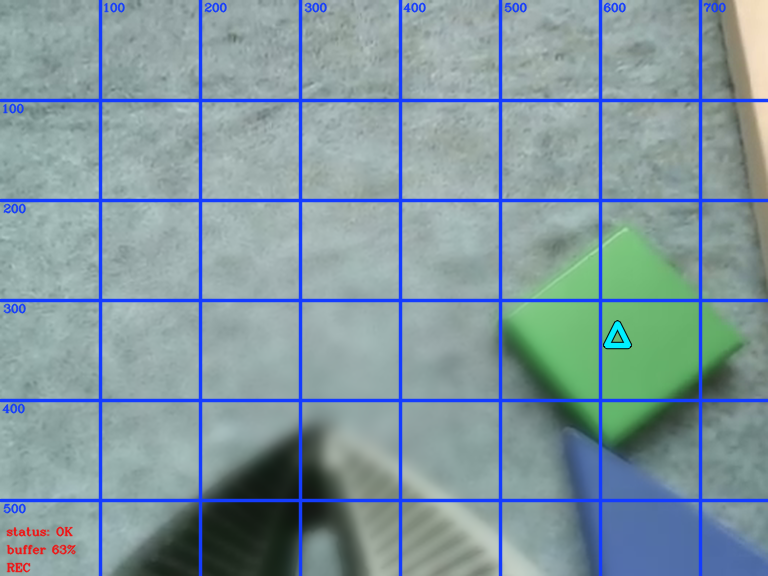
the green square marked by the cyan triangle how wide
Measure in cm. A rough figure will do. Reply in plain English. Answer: The real width of the green square marked by the cyan triangle is roughly 4 cm.
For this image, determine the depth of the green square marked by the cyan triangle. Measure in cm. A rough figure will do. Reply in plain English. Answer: The estimated depth of the green square marked by the cyan triangle from the camera is 13 cm.
